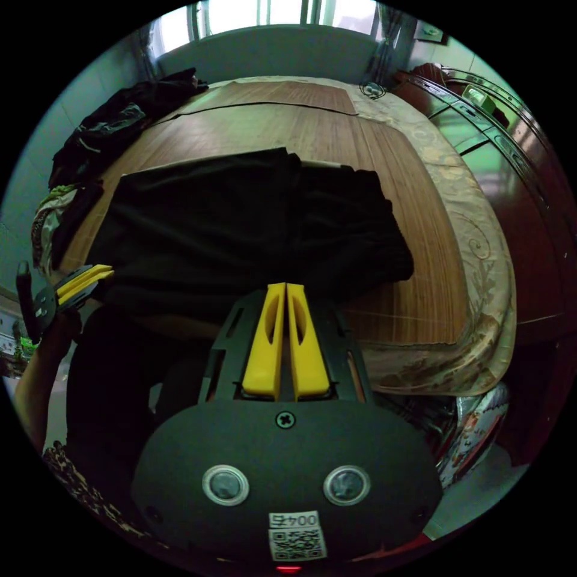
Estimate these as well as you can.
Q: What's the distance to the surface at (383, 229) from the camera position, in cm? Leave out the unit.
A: 17.1
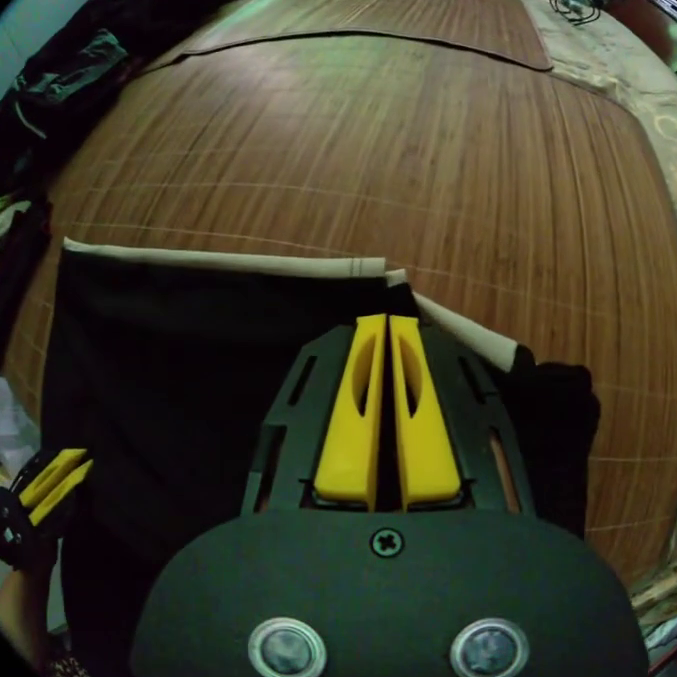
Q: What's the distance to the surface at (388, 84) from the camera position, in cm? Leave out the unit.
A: 25.8
